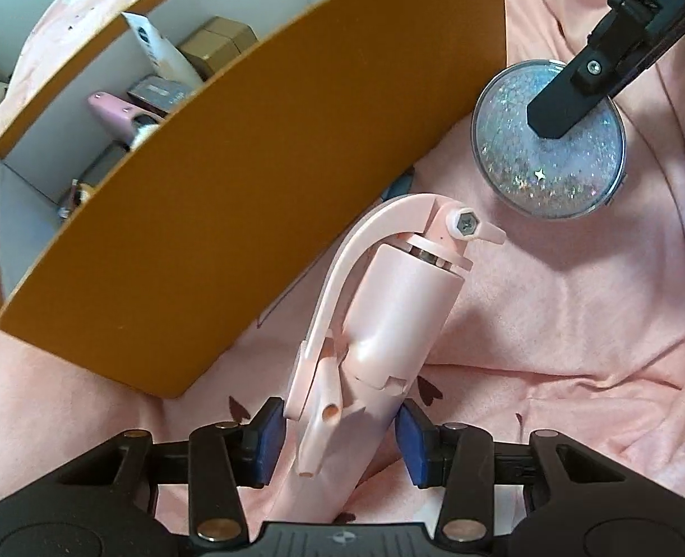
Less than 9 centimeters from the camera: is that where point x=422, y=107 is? No
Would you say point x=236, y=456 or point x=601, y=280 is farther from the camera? point x=601, y=280
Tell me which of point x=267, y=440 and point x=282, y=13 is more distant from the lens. point x=282, y=13
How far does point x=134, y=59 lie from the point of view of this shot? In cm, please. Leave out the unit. 27.9
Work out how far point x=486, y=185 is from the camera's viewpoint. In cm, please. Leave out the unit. 21.8
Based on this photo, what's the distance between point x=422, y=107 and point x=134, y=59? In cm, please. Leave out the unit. 24.2
